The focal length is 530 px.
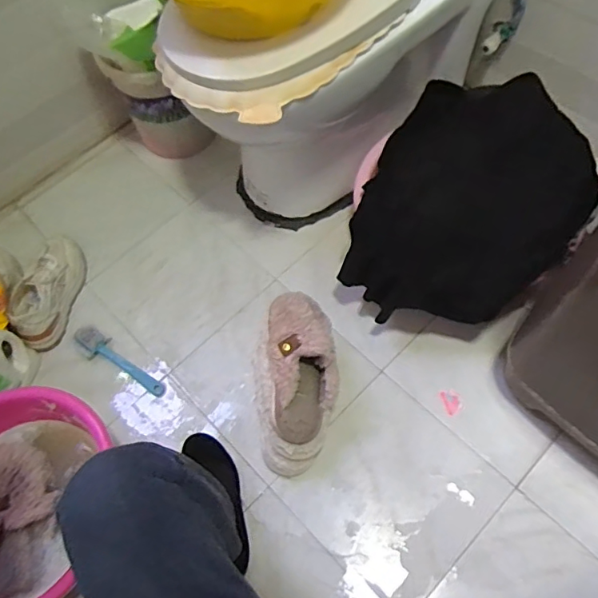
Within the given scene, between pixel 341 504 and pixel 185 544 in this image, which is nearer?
pixel 185 544

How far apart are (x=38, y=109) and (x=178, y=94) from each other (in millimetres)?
545

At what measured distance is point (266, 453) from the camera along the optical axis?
91.4 cm

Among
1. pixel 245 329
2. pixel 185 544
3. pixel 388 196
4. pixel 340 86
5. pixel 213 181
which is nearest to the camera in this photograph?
pixel 185 544

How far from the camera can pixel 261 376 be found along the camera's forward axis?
93.6cm

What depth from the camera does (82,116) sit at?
126.5cm

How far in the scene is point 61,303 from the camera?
42.59 inches

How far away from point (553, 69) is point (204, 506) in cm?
114.4

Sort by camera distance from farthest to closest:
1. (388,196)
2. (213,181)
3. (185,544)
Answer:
1. (213,181)
2. (388,196)
3. (185,544)

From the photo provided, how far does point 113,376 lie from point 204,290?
0.818ft

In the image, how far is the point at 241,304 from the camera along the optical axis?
109.4 cm

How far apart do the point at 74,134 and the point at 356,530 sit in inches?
43.16

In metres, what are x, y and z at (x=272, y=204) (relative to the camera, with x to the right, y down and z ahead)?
(-0.059, -0.208, 1.152)

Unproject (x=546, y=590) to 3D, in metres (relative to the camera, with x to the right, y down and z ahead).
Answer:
(0.381, 0.449, 0.818)

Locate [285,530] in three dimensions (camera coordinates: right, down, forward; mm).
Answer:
(-22, 387, 882)

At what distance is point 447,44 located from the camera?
1029mm

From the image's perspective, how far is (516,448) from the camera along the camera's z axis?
3.013ft

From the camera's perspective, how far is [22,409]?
0.95 meters

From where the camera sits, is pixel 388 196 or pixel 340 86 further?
pixel 388 196

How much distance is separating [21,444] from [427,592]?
2.380ft

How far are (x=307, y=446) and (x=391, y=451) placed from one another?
0.16m

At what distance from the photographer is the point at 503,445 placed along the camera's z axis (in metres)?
0.93

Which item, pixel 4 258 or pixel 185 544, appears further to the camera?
pixel 4 258
